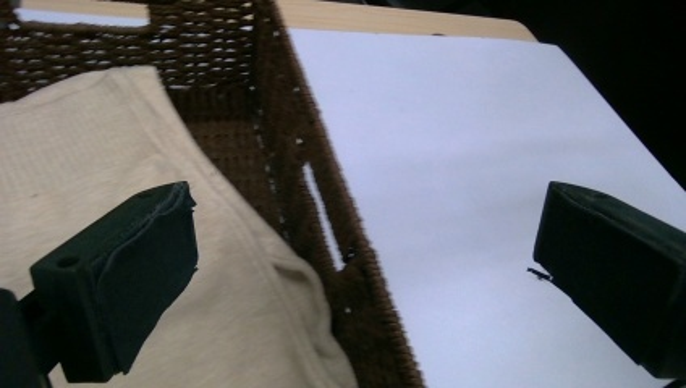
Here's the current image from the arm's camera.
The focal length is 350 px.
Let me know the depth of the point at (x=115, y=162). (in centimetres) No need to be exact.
23 cm
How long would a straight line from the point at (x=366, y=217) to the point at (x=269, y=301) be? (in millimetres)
133 mm
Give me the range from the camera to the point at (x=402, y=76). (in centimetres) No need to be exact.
46 cm
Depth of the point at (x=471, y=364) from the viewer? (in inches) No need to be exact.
11 in
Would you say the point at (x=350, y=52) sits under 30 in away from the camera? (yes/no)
Yes
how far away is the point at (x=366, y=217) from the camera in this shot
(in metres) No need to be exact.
0.33 m
